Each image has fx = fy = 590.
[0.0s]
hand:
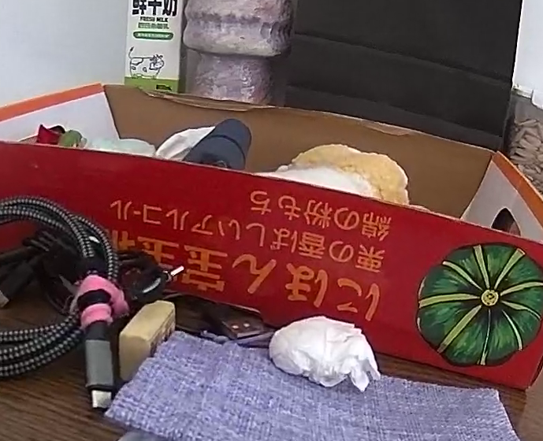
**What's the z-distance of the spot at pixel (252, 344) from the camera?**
23.6 centimetres.

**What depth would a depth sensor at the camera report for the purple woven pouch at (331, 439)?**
18.0 centimetres.

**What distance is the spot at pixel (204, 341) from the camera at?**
22.3 centimetres.

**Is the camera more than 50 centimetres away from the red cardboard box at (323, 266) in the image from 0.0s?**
No.

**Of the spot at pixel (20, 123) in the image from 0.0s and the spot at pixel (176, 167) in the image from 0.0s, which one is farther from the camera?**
The spot at pixel (20, 123) in the image from 0.0s.

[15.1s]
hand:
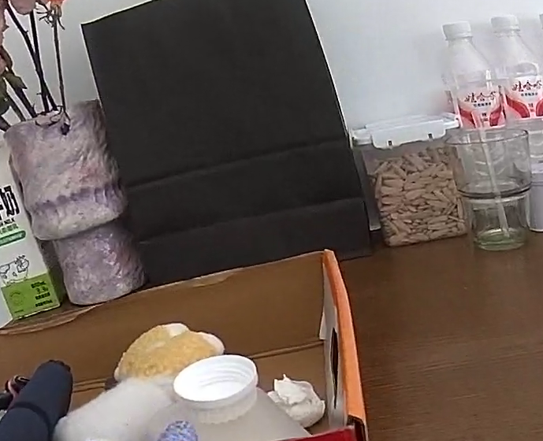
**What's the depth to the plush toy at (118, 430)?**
28.9 centimetres.

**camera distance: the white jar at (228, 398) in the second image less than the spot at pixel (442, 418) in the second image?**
Yes.

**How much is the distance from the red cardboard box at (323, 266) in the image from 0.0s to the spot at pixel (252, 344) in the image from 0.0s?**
4.5 centimetres.

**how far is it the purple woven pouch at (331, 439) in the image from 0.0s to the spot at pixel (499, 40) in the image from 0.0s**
54.7 centimetres.

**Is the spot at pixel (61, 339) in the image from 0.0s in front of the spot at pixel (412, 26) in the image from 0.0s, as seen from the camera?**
Yes.

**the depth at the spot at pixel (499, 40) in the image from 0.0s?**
59.2 centimetres.

